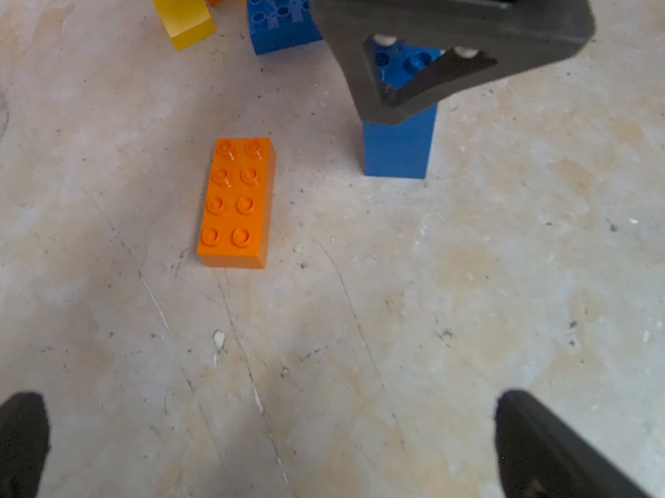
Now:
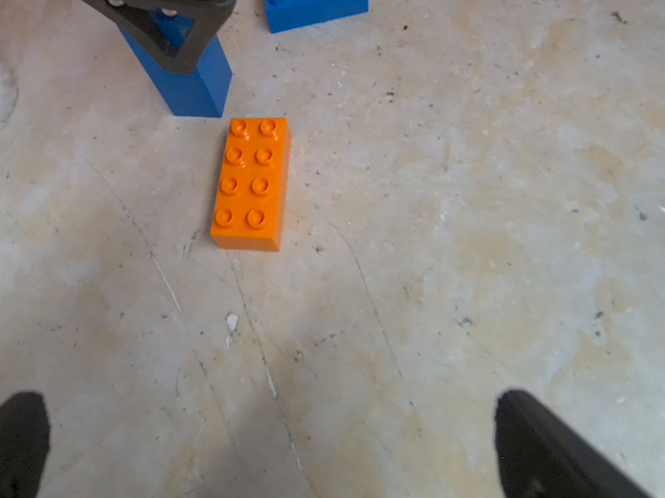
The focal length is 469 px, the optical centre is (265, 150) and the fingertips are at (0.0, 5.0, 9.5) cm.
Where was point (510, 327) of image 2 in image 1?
[488, 338]
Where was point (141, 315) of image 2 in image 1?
[129, 334]
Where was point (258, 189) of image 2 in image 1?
[243, 208]
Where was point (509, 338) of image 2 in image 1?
[487, 349]
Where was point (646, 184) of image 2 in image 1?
[616, 196]
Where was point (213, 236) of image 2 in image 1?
[200, 255]
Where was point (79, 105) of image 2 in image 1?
[68, 128]
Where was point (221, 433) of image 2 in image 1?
[208, 450]
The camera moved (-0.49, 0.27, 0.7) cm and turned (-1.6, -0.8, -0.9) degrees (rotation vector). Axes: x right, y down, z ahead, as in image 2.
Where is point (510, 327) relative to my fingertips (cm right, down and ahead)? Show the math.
Match in image 1: (488, 338)
Lens distortion: small
Corrected for the turn = (488, 338) rotated by (1.6, 0.8, 0.9) degrees = (491, 328)
Disparity in x = 491 − 510 = -19 px
Pixels from centre = 491 − 265 = 226 px
Depth = (focal length × move right − pixels from centre × move ahead) ÷ disparity = (469 × (-0.49) − 226 × 0.7) ÷ (-19) = (-229.81 − 158.2) ÷ (-19) = -388.01 ÷ (-19) = 20.4 cm
Right of the camera ≈ 10.7 cm
Down from the camera ≈ 7.2 cm
From the fingertips = (right, down, depth) − fingertips = (10.7, 7.2, 20.4) − (0.0, 5.0, 9.5) = (10.7, 2.2, 10.9) cm
Between the fingers? no
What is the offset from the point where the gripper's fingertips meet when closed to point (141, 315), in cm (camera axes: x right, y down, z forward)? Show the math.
Match in image 1: (129, 334)
Lens distortion: small
Corrected for the turn = (129, 334) rotated by (1.6, 0.8, 0.9) degrees = (135, 316)
Disparity in x = 135 − 141 = -6 px, too small to triangulate
Depth ≈ 23.5 cm
Right of the camera ≈ -6.2 cm
Down from the camera ≈ 7.8 cm
From the fingertips = (right, down, depth) − fingertips = (-6.2, 7.8, 23.5) − (0.0, 5.0, 9.5) = (-6.2, 2.8, 14.0) cm
Between the fingers? no
